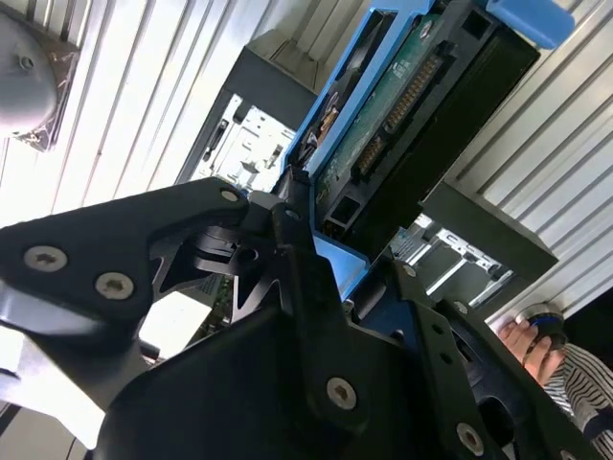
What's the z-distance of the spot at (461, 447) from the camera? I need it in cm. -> about 6.6 centimetres
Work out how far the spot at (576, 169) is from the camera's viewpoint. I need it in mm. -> about 503 millimetres
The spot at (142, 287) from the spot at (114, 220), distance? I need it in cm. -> about 1.9 centimetres
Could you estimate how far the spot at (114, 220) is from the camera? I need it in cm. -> about 8.0 centimetres
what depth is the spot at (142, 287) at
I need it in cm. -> about 7.0 centimetres
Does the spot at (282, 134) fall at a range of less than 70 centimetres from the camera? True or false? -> true
